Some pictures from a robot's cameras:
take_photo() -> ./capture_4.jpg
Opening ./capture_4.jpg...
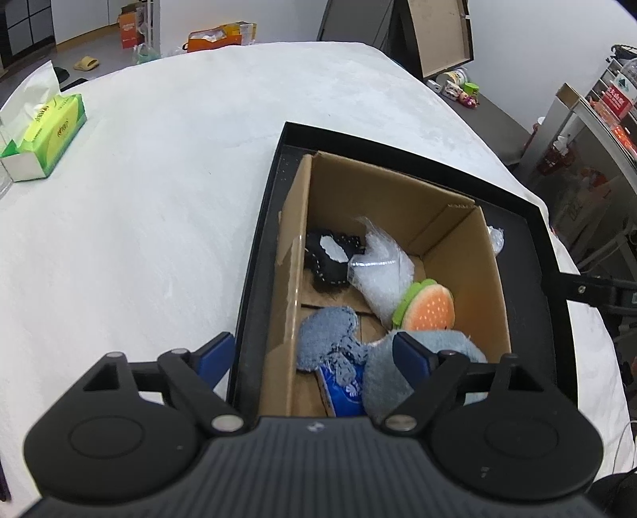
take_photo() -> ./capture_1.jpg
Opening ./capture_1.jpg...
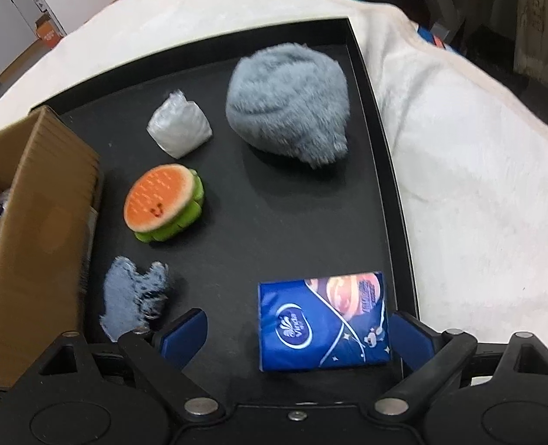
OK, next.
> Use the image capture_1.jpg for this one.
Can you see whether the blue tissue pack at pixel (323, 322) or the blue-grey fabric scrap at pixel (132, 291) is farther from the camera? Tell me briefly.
The blue-grey fabric scrap is further.
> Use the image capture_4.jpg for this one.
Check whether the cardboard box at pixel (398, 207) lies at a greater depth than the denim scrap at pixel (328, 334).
yes
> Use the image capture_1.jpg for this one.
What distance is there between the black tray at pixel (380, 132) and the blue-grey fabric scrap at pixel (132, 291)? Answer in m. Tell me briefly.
It's about 0.197 m.
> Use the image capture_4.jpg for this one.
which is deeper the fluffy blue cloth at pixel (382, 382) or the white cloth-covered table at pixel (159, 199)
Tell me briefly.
That's the white cloth-covered table.
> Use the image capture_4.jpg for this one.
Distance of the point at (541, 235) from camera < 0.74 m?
yes
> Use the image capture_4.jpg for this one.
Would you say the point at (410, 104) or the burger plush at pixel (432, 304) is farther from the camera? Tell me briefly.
The point at (410, 104) is farther.
